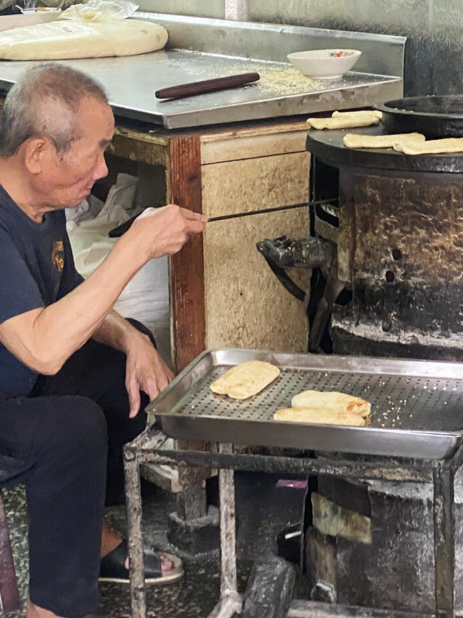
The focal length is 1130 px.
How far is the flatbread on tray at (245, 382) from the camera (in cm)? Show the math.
Endpoints: (210, 389), (279, 370)
Actual span ≈ 15.4 cm
Apparent span = sqrt((279 - 210)^2 + (389 - 370)^2) = 72 px
Distance from the camera = focal length * actual span / apparent span = 1130 * 15.4 / 72 = 241.7 cm
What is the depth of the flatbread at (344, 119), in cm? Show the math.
Endpoints: (307, 122), (381, 117)
Actual span ≈ 19.4 cm
Apparent span = sqrt((381 - 307)^2 + (122 - 117)^2) = 74 px
Distance from the camera = focal length * actual span / apparent span = 1130 * 19.4 / 74 = 296.2 cm
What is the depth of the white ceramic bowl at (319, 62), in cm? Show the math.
Endpoints: (287, 56), (360, 56)
Actual span ≈ 23.3 cm
Apparent span = 360 - 287 = 73 px
Distance from the camera = focal length * actual span / apparent span = 1130 * 23.3 / 73 = 360.7 cm
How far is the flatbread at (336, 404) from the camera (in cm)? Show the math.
Endpoints: (293, 397), (370, 407)
Actual span ≈ 15.7 cm
Apparent span = sqrt((370 - 293)^2 + (407 - 397)^2) = 78 px
Distance from the camera = focal length * actual span / apparent span = 1130 * 15.7 / 78 = 227.4 cm
